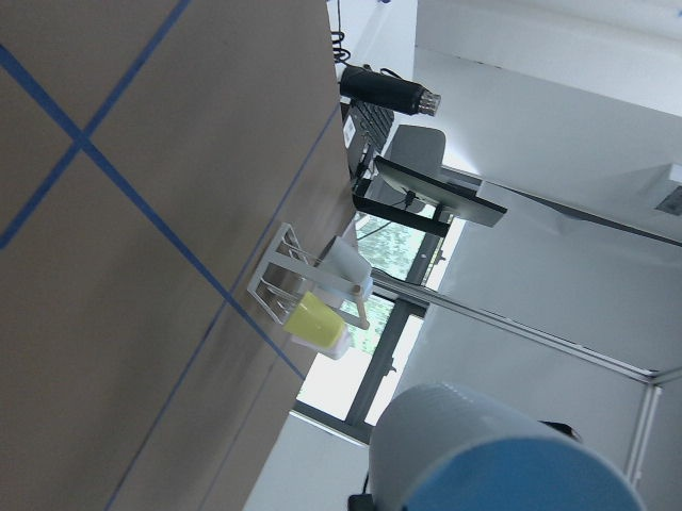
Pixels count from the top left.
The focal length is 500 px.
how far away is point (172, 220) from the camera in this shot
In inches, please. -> I'd estimate 21.2 in.
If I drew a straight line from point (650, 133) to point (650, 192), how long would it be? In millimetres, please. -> About 452 mm, straight-line.
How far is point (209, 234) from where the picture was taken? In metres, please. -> About 0.622 m from the camera.
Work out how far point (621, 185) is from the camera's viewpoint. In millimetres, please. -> The depth is 2652 mm.
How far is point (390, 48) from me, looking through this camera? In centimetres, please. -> Somewhere near 137.4 cm.
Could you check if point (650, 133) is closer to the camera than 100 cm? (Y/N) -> N.
